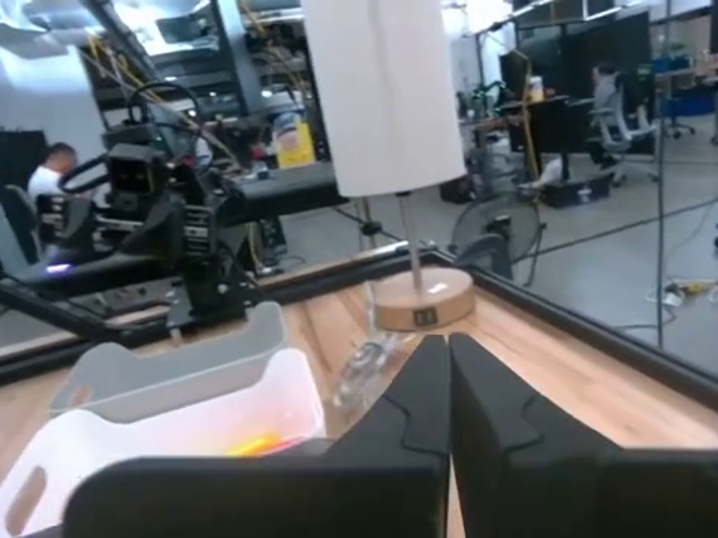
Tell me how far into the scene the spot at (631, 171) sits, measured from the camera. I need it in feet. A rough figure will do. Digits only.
15

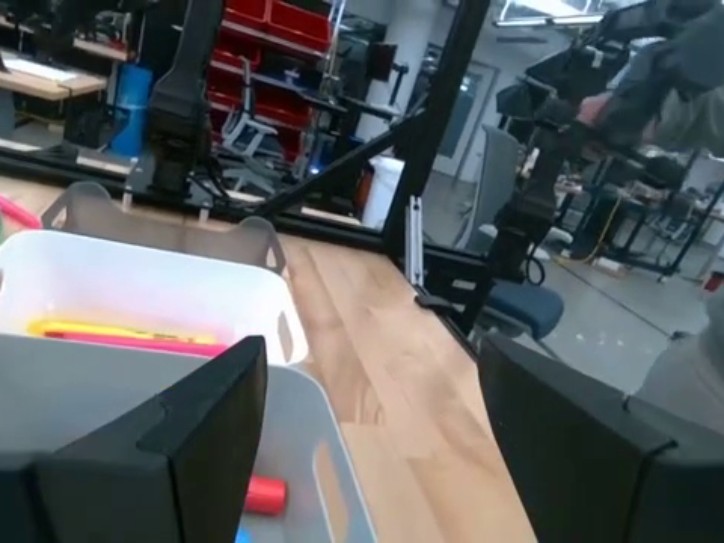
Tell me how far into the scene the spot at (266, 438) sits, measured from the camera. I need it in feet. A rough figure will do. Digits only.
1

